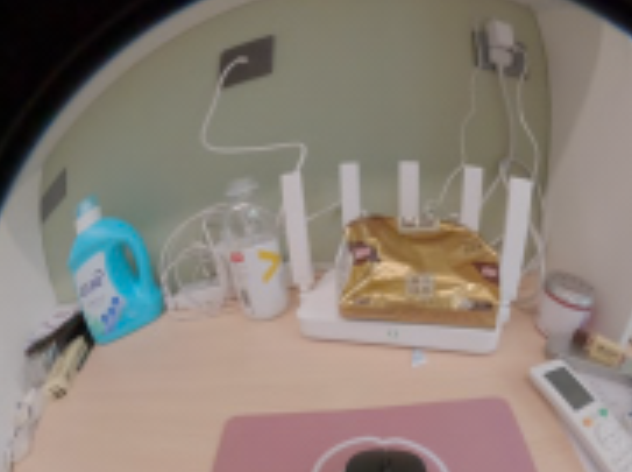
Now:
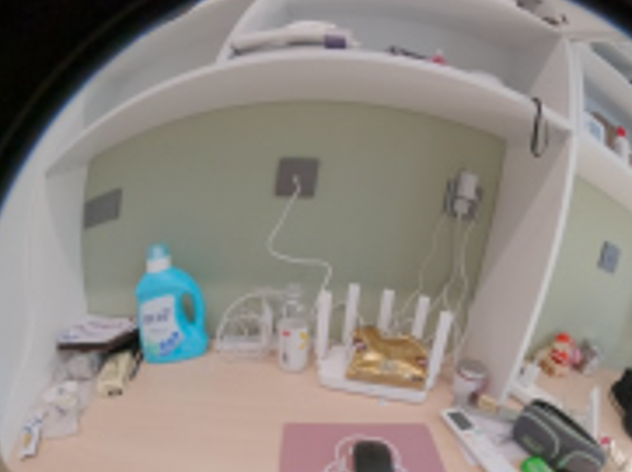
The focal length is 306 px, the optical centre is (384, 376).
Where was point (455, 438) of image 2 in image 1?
[563, 427]
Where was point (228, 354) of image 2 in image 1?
[182, 312]
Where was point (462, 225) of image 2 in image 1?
[508, 81]
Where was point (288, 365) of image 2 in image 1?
[253, 310]
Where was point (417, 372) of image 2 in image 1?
[479, 292]
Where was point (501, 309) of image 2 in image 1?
[600, 190]
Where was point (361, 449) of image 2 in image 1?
out of view
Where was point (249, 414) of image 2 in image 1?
[180, 405]
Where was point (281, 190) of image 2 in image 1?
[225, 81]
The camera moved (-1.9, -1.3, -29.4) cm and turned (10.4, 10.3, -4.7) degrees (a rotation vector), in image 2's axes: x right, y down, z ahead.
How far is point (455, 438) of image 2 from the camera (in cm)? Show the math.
In image 1: (563, 427)
Lens distortion: too large to triangulate
Depth by eye ≈ 54.8 cm
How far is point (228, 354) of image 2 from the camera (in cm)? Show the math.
In image 1: (182, 312)
Lens distortion: too large to triangulate
Depth by eye ≈ 65.8 cm
